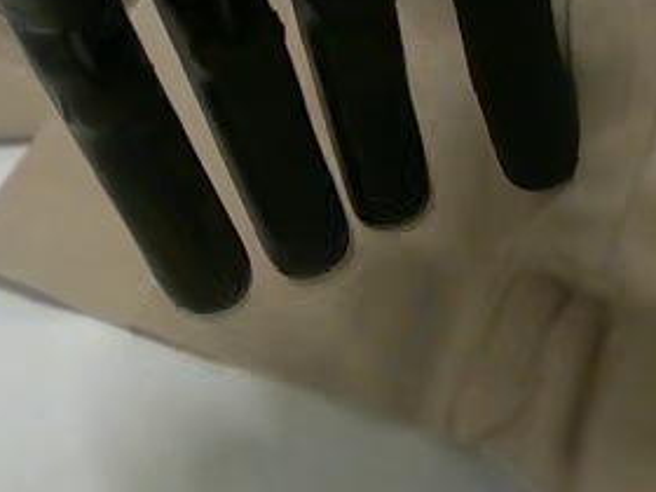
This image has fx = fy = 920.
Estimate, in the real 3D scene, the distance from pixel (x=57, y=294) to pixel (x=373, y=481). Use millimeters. That's roughly 127 millimeters.
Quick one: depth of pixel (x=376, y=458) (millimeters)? 167 millimeters.
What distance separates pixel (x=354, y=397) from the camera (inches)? Its depth is about 7.2 inches.
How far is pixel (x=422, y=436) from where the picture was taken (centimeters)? 16.6 centimeters from the camera.
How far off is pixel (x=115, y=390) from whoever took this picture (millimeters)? 216 millimeters, roughly.
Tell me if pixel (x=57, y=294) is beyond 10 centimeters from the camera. yep
